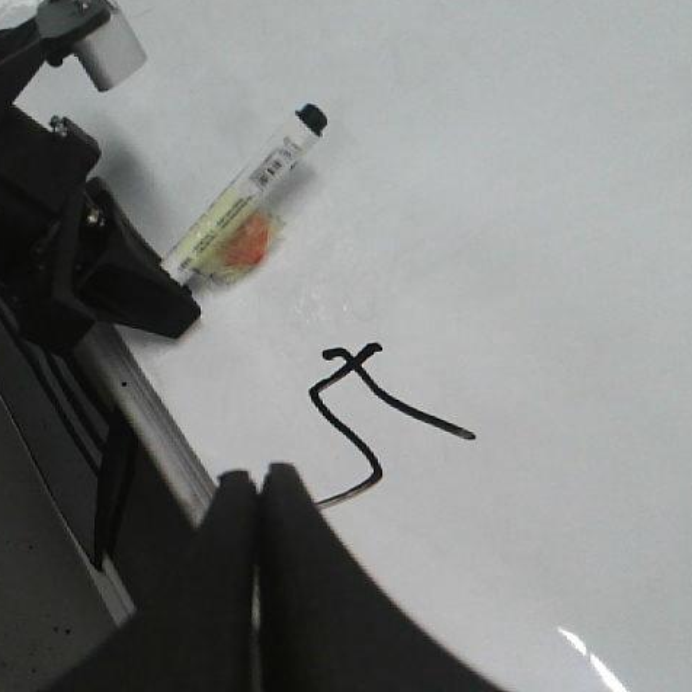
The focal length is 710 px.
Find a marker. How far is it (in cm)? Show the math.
Position in the image: (300, 133)
Edges: (172, 275), (320, 111)
Span in pixels = √((320 - 172)² + (275 - 111)²) = 221 px
True span ≈ 10.6 cm
Distance = focal length × true span / span in pixels = 710 × 10.6 / 221 = 34.1 cm
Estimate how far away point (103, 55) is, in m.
0.276
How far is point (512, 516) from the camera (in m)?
0.275
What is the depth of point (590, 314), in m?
0.280
